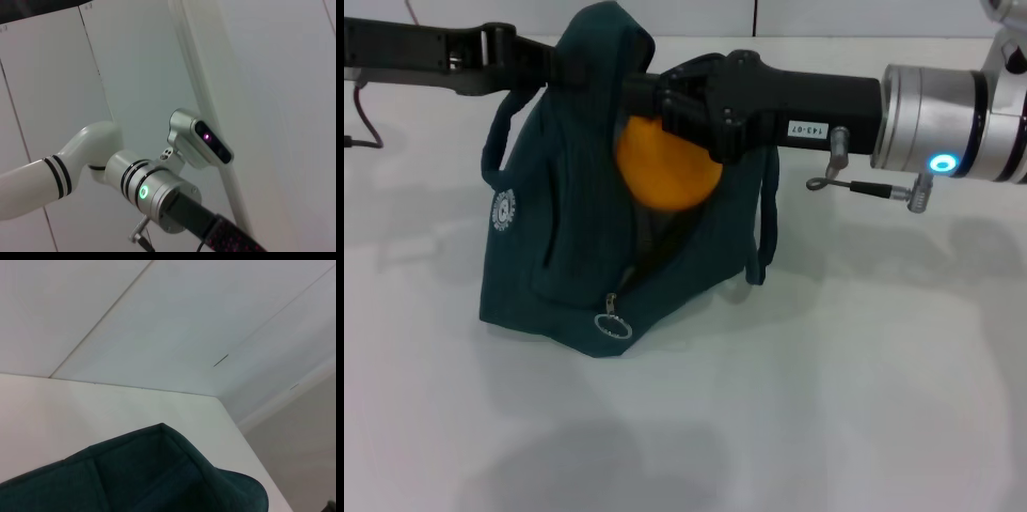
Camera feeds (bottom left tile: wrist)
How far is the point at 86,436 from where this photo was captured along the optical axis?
45.0 centimetres

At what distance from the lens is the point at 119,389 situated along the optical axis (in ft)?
1.919

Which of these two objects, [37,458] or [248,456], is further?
[248,456]

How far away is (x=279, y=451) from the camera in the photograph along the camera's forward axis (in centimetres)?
149.6

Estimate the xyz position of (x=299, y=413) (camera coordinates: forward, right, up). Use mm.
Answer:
(1450, 605, -115)

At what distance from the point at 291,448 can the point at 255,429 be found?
176mm

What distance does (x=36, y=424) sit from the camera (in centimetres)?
40.1

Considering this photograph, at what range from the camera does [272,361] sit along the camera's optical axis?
2.886ft

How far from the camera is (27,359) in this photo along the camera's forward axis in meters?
0.415

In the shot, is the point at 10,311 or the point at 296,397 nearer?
the point at 10,311

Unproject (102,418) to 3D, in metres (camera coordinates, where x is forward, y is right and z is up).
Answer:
(0.501, -0.097, -0.048)

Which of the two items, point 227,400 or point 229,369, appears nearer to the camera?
point 229,369

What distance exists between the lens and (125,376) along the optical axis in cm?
57.3

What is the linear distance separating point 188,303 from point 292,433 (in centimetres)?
118.2

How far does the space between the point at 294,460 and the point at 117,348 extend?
1.242 m

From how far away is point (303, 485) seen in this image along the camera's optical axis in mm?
1444

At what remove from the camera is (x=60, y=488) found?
328mm

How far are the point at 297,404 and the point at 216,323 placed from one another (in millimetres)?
1046

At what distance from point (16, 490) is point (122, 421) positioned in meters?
0.236

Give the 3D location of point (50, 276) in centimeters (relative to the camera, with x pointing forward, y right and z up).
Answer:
(32.6, -11.5, 11.2)

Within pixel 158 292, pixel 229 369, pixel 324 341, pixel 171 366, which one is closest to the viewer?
pixel 158 292

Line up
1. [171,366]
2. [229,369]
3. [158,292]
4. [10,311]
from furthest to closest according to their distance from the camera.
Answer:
[229,369]
[171,366]
[158,292]
[10,311]

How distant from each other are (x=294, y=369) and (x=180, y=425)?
561mm
